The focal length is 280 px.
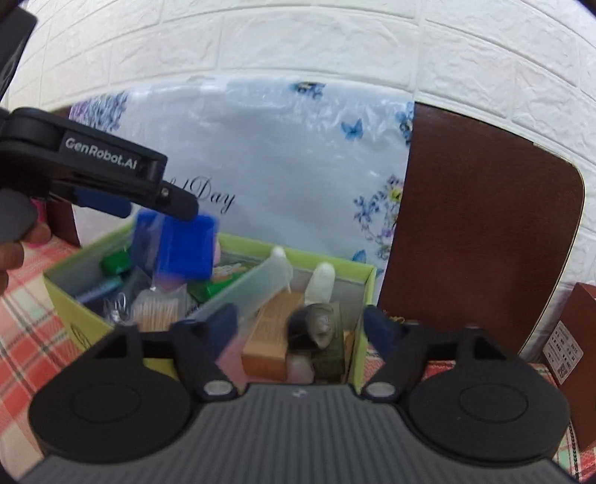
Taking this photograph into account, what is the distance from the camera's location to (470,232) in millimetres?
220

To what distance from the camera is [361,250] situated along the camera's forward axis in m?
0.253

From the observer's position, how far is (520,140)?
178mm

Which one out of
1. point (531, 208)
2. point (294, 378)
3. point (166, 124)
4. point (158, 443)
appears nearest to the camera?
point (158, 443)

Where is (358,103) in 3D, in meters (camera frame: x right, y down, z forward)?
(0.050, -0.116, 0.208)

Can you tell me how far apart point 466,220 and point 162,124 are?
32.3cm

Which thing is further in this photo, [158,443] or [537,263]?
[537,263]

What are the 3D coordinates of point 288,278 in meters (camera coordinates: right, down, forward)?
(-0.010, 0.032, 0.247)

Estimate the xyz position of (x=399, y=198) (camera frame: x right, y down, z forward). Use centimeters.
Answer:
(8.8, -3.8, 22.9)

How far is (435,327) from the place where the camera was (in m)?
0.262

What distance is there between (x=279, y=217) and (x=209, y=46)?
209 millimetres

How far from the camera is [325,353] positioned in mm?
174

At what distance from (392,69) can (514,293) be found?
256 millimetres

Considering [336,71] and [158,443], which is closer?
[158,443]

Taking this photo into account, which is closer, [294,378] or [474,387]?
[474,387]

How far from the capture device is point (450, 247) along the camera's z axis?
23.0cm

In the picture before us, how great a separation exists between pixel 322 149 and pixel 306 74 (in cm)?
8.0

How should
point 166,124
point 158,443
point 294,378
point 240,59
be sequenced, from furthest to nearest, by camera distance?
1. point 166,124
2. point 240,59
3. point 294,378
4. point 158,443

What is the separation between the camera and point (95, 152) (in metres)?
0.085

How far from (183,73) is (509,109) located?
34.8 cm

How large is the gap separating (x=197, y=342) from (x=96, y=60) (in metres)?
0.464

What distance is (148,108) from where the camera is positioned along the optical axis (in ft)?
0.835

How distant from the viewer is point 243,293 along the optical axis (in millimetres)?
208
